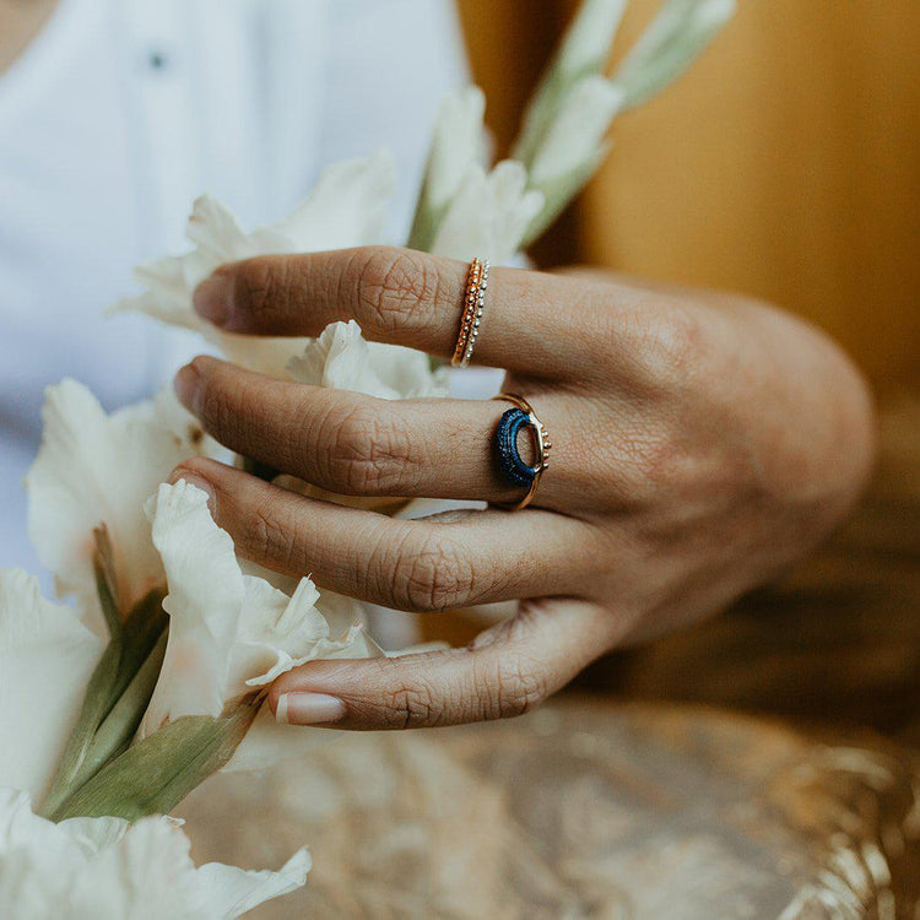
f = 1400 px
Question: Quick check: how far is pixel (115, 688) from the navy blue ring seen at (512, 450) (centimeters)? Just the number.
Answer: 7.5

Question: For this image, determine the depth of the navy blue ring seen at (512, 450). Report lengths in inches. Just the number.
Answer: 9.3

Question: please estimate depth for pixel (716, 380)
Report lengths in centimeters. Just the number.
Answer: 28.1

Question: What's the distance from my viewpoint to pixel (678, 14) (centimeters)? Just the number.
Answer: 27.7

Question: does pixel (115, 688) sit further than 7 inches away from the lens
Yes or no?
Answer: Yes

